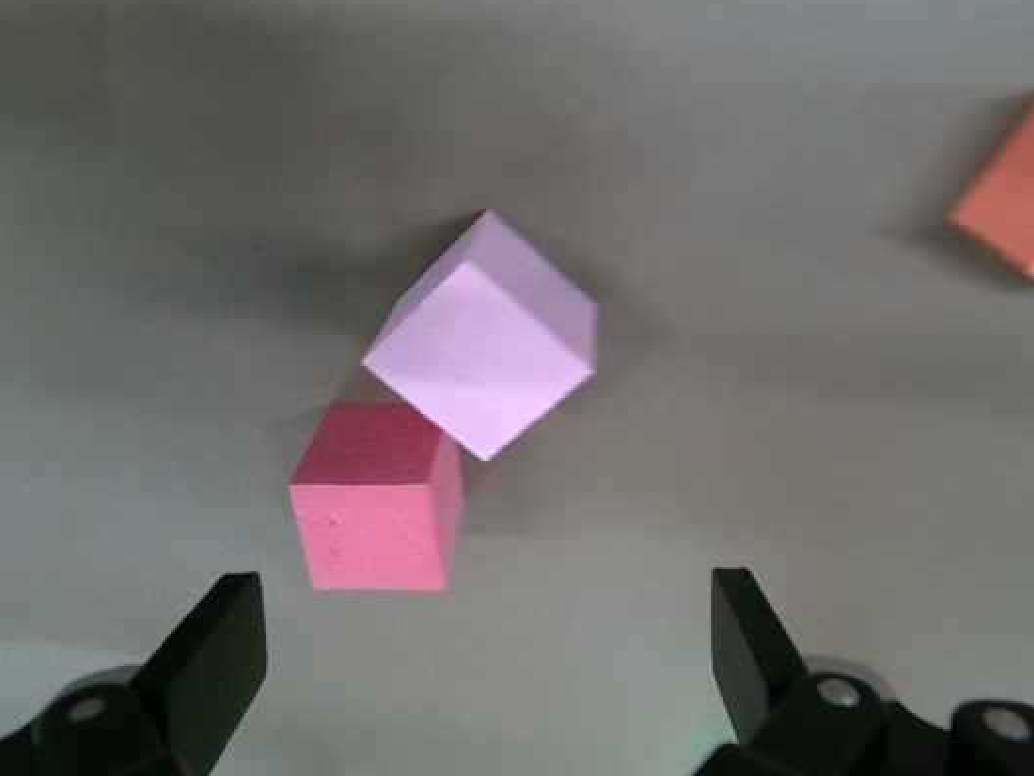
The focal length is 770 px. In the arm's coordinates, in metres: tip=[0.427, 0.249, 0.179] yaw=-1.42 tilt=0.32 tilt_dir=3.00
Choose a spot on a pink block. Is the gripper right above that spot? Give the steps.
Pink block: pixel (487, 341)
Spot straight below the gripper: (536, 333)
Offset right in the image ≈ -0.019 m
Offset up in the image ≈ -0.004 m
Image right, in the arm's axes = (cos(yaw), sin(yaw)) = (cos(-1.42), sin(-1.42)) = (0.150, -0.989)
Image up, in the arm's axes = (-sin(yaw), cos(yaw)) = (0.989, 0.150)
Move = offset right × image right + offset up × image up = -0.019 × (0.150, -0.989) + (-0.004) × (0.989, 0.150) = (-0.007, 0.018) m
Target = tip + move = (0.427, 0.249) + (-0.007, 0.018) = (0.420, 0.267) m
Distance to move = √((-0.007)² + 0.018²) = 0.019 m
Lined up (within 0.02 m)? 0.019 < 0.02, so yes
